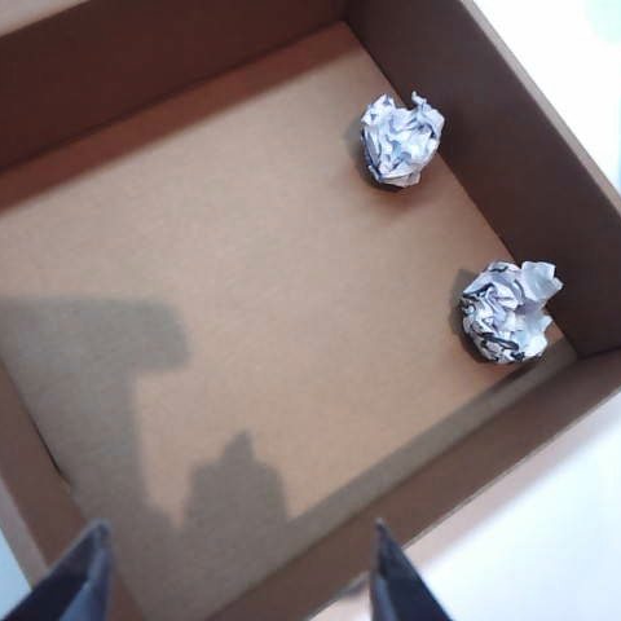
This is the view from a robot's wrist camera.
Lateral offset, tool tip to the box at (181,333)?

3.7cm to the left

How far in front of the end effector tip, along its axis, is the box at (181,333)?

approx. 12.9cm

